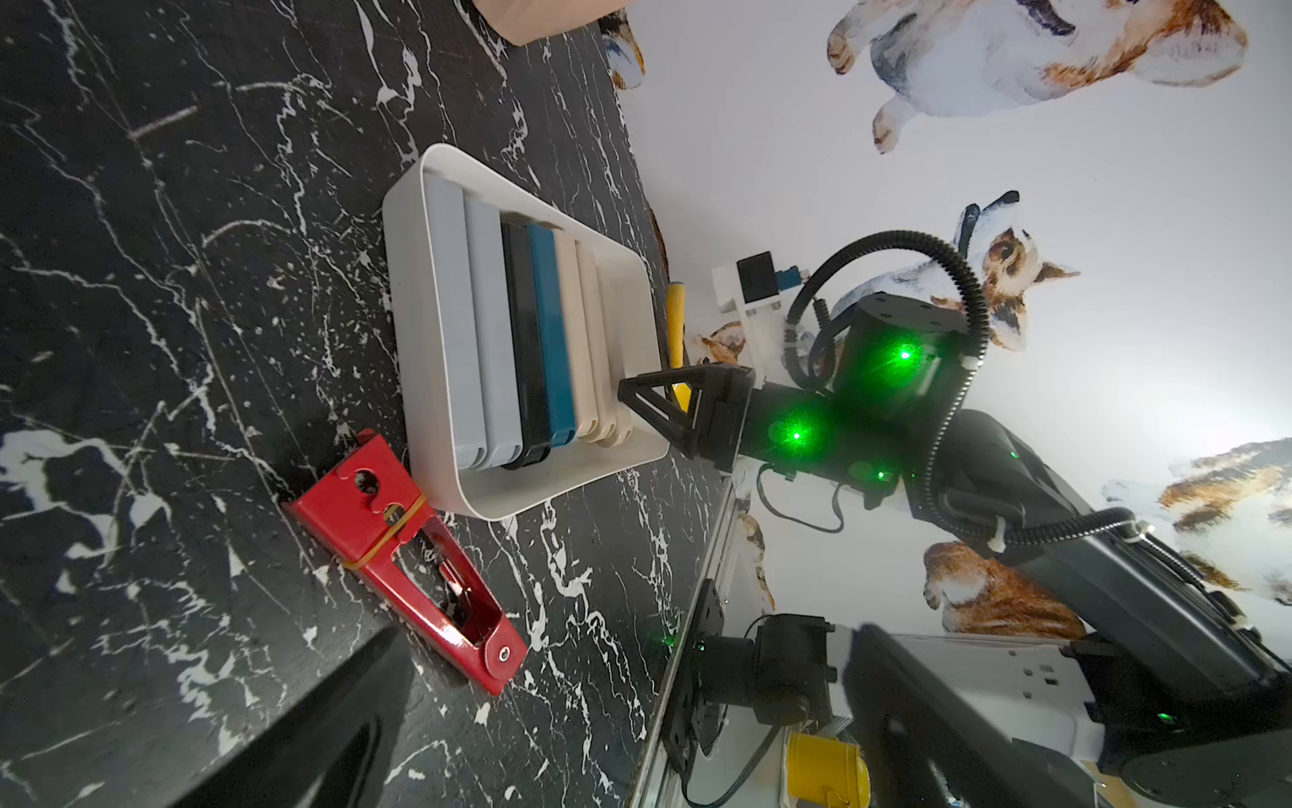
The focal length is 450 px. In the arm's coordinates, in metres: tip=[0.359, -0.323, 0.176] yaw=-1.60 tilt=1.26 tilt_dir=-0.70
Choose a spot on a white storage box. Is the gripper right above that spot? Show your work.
White storage box: pixel (567, 466)
Spot straight below the gripper: (237, 623)
Offset right in the picture ≈ 0.174 m
Offset up in the picture ≈ 0.089 m
Picture right, in the arm's axes = (cos(yaw), sin(yaw)) = (cos(-1.60), sin(-1.60)) = (-0.029, -1.000)
Picture up, in the arm's axes = (-sin(yaw), cos(yaw)) = (1.000, -0.029)
Move = offset right * picture right + offset up * picture up = 0.174 * (-0.029, -1.000) + 0.089 * (1.000, -0.029) = (0.084, -0.177) m
Target = tip + move = (0.359, -0.323) + (0.084, -0.177) = (0.443, -0.500) m
Length of the move = sqrt(0.084^2 + (-0.177)^2) = 0.196 m
Lined up (within 0.02 m)? 0.196 >= 0.02, so no
